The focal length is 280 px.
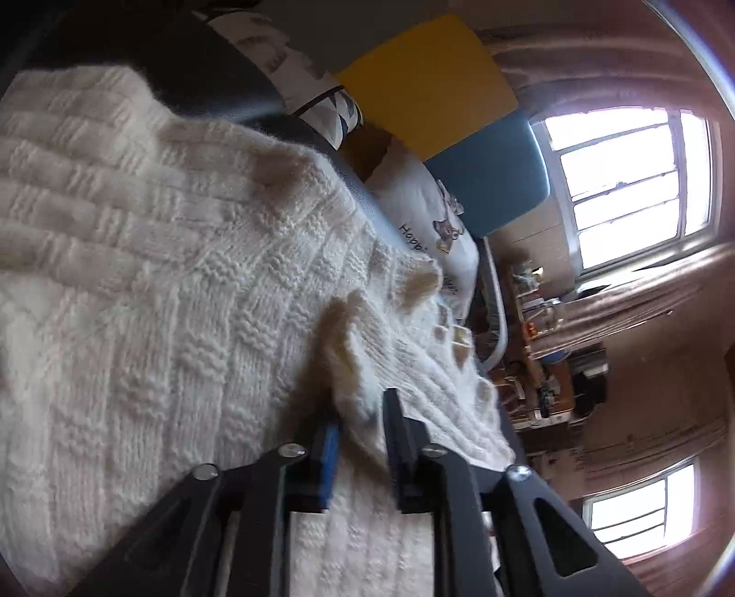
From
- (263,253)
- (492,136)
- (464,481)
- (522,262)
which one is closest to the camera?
(464,481)

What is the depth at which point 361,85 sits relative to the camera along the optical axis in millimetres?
581

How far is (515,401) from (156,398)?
6.498ft

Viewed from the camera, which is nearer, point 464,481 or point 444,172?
point 464,481

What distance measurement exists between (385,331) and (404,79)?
804mm

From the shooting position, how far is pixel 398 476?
0.239 ft

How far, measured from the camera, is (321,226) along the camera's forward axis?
14.6 cm

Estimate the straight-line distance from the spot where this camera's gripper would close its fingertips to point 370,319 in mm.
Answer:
38

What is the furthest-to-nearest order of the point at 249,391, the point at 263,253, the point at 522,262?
the point at 522,262, the point at 263,253, the point at 249,391

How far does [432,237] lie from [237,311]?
67.8 centimetres

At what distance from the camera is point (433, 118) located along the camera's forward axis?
2.134 ft

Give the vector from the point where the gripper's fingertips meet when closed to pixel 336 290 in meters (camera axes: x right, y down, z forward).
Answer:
(-0.013, -0.051, 0.016)

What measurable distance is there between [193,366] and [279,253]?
0.211 ft

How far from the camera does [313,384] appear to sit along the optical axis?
0.112 meters

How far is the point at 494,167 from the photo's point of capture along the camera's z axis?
2.478 feet

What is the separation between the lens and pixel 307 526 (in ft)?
0.262

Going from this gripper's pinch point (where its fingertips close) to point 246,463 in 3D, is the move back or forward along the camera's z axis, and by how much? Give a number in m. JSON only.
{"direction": "back", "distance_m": 0.055}

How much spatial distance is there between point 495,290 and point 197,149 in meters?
0.862

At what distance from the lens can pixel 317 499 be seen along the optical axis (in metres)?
0.064

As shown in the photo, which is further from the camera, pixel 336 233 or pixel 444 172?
pixel 444 172

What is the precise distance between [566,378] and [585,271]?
73.3 cm

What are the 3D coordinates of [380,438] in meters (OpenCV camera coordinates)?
(0.008, 0.050, 0.114)

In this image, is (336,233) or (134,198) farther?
(336,233)

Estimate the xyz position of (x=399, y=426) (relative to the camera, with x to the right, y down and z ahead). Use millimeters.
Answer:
(13, 37, 94)

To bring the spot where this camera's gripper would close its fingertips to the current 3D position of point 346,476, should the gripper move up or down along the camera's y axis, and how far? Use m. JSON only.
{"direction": "down", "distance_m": 0.029}

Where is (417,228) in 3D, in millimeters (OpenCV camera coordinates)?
(139, -230, 667)

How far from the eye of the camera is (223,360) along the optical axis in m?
0.084
